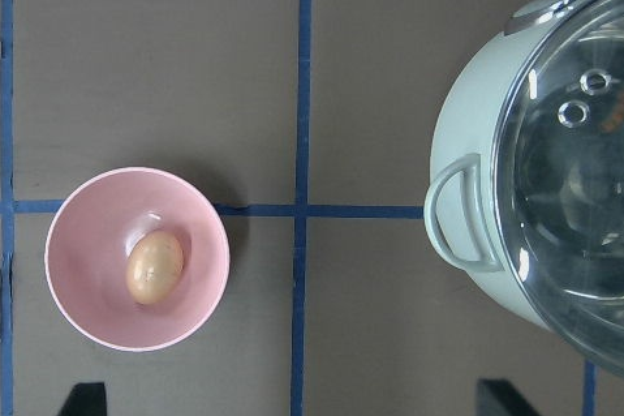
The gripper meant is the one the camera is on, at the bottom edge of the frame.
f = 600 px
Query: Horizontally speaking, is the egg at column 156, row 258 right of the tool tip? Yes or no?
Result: No
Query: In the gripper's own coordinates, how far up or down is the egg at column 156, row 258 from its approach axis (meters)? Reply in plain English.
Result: The up/down move of the end effector in its own frame that lines it up with the egg at column 156, row 258 is 0.033 meters down.
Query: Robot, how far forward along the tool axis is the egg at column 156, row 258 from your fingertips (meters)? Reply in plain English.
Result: The approach depth from the fingertips to the egg at column 156, row 258 is about 0.291 meters.
